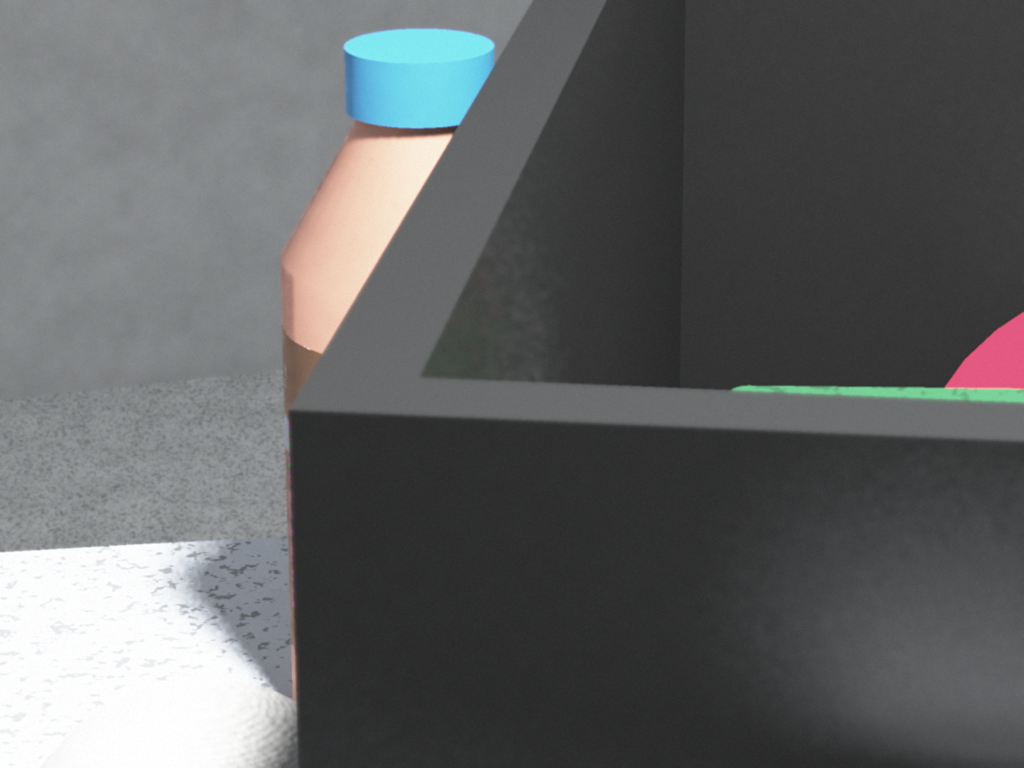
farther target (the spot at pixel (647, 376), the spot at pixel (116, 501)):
The spot at pixel (116, 501)
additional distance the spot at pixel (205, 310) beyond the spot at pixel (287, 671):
2.80 meters
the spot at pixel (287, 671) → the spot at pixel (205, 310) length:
2.82 meters
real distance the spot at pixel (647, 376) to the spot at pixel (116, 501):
2.54 meters
